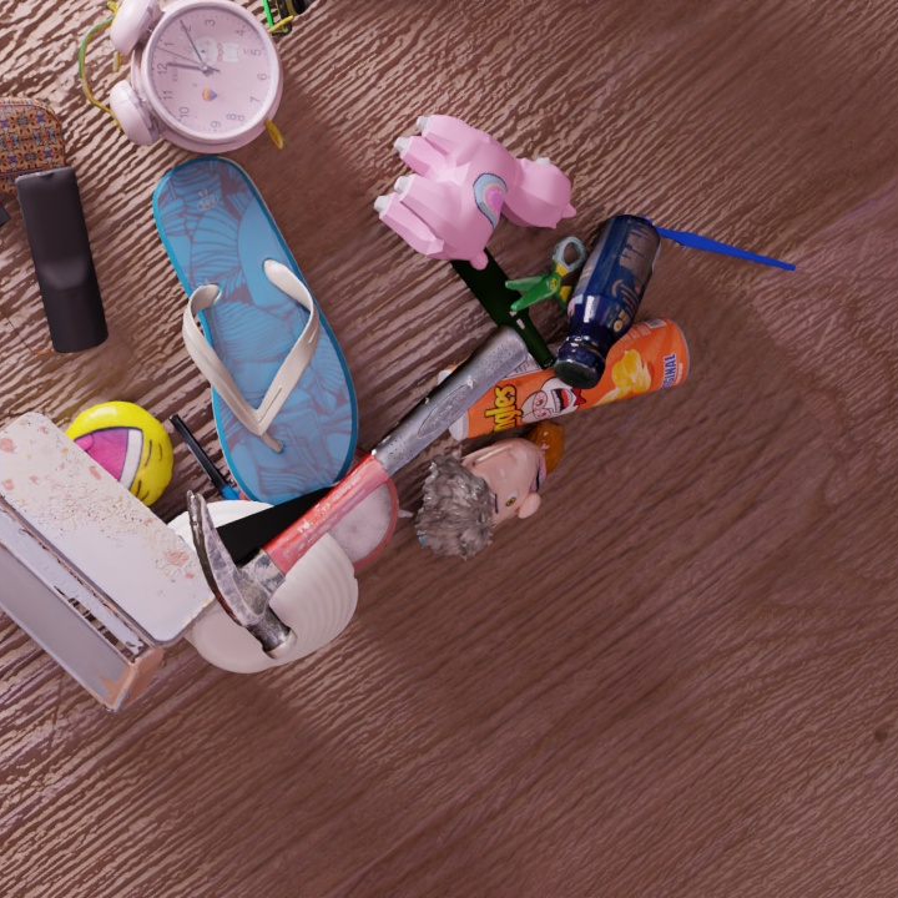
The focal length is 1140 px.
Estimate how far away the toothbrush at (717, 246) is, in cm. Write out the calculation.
Edges: (658, 233), (793, 264)
Actual size across the view ≈ 12.6 cm
Size in the image = sqrt((793 - 658)^2 + (264 - 233)^2) = 139 px
Depth = focal length * actual size / size in the image = 1140 * 12.6 / 139 = 103.3 cm
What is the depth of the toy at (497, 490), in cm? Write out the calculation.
Edges: (420, 545), (562, 425)
Actual size across the view ≈ 16.1 cm
Size in the image = sqrt((562 - 420)^2 + (545 - 425)^2) = 186 px
Depth = focal length * actual size / size in the image = 1140 * 16.1 / 186 = 98.7 cm
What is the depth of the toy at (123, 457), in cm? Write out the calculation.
Edges: (80, 413), (165, 489)
Actual size across the view ≈ 9.3 cm
Size in the image = sqrt((165 - 80)^2 + (489 - 413)^2) = 114 px
Depth = focal length * actual size / size in the image = 1140 * 9.3 / 114 = 93.0 cm
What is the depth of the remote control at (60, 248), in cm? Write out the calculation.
Edges: (43, 171), (84, 350)
Actual size across the view ≈ 14.1 cm
Size in the image = sqrt((84 - 43)^2 + (350 - 171)^2) = 184 px
Depth = focal length * actual size / size in the image = 1140 * 14.1 / 184 = 87.4 cm
